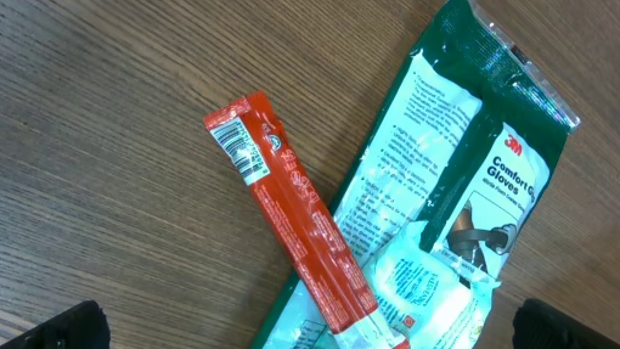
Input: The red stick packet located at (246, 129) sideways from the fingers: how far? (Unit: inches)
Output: Left 1.3 in
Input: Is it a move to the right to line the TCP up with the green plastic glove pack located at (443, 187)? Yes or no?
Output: Yes
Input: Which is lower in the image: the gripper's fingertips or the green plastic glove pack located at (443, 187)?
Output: The gripper's fingertips
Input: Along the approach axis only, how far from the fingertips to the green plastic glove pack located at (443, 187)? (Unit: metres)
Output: 0.135 m
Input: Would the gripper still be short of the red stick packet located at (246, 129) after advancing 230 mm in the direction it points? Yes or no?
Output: No
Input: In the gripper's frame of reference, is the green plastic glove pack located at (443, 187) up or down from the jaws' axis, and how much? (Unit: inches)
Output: Down 1.2 in
